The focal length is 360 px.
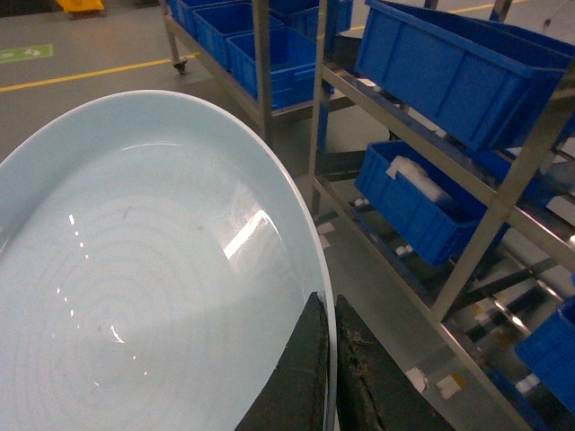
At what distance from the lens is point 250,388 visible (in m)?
0.11

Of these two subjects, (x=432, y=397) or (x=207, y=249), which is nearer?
(x=207, y=249)

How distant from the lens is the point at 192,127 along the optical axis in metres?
0.13

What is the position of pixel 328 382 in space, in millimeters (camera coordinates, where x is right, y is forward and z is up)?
(8, 86, -38)

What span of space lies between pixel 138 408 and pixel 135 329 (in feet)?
0.08

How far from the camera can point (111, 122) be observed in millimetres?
138

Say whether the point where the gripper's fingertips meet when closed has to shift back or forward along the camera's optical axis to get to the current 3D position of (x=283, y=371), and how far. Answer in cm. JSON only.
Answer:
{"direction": "back", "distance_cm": 3.2}

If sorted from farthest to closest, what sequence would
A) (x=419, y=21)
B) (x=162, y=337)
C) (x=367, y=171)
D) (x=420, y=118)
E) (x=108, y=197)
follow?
1. (x=367, y=171)
2. (x=420, y=118)
3. (x=419, y=21)
4. (x=108, y=197)
5. (x=162, y=337)

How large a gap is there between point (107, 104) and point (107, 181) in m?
0.03

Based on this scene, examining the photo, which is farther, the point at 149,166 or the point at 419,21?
the point at 419,21

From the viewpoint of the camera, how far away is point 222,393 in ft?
0.36

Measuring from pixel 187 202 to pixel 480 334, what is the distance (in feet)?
4.17

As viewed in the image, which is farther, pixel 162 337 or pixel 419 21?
pixel 419 21

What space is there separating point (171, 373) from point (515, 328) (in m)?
1.32

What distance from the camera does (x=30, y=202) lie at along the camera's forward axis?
14.6 centimetres

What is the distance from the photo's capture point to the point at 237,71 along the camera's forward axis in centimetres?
156.3

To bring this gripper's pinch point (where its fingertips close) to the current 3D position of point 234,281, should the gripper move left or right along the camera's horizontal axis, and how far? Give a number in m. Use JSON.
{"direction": "left", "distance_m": 0.029}

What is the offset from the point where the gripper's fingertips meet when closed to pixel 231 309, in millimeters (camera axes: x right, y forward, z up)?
(-30, 16, -5)

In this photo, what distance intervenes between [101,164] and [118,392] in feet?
0.29

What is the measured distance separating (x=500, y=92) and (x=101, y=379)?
744 millimetres

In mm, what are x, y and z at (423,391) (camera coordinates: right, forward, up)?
(377, 1050, -493)

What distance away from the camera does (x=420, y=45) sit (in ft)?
2.47

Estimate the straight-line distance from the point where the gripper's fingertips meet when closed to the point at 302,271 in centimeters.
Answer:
1.2

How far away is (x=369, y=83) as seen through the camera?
95.4cm

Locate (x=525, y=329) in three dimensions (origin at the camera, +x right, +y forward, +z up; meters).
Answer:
(0.741, 1.151, -0.338)

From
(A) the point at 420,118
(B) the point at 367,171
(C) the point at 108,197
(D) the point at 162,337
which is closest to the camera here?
(D) the point at 162,337

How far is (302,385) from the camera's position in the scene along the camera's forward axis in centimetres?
6.7
